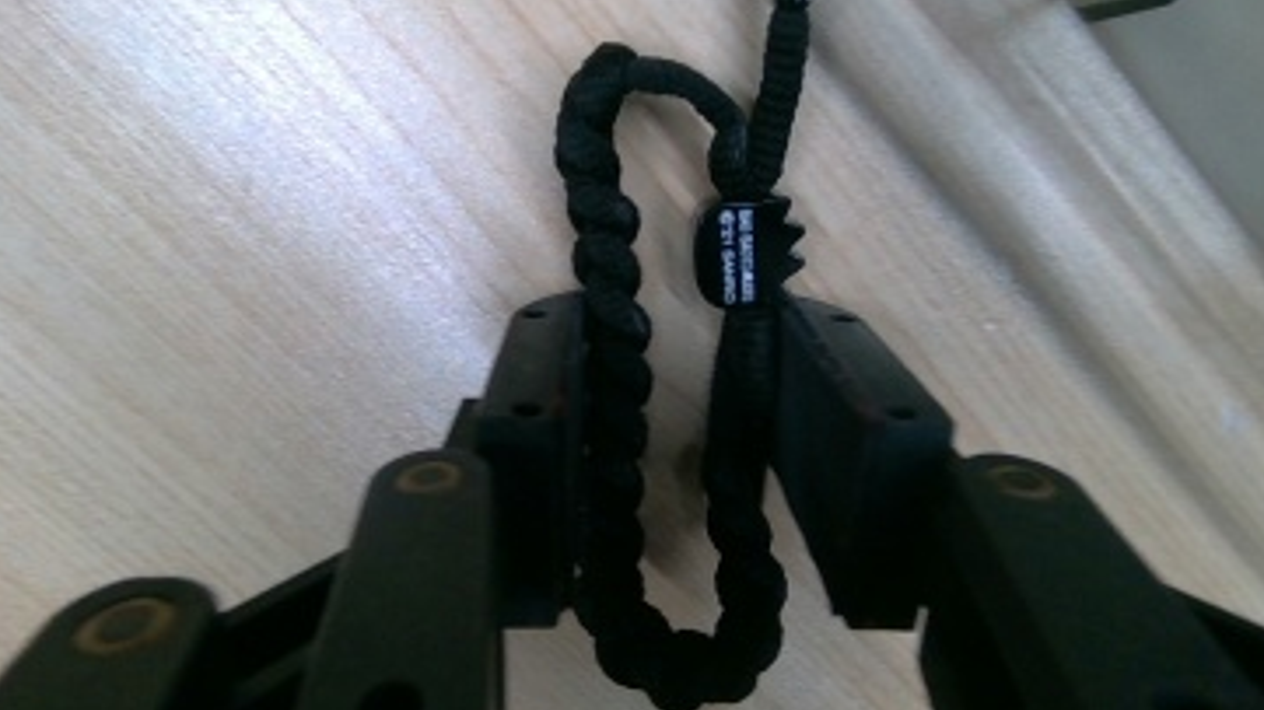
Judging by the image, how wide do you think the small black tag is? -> 0.012 metres.
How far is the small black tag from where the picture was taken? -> 0.087 metres.
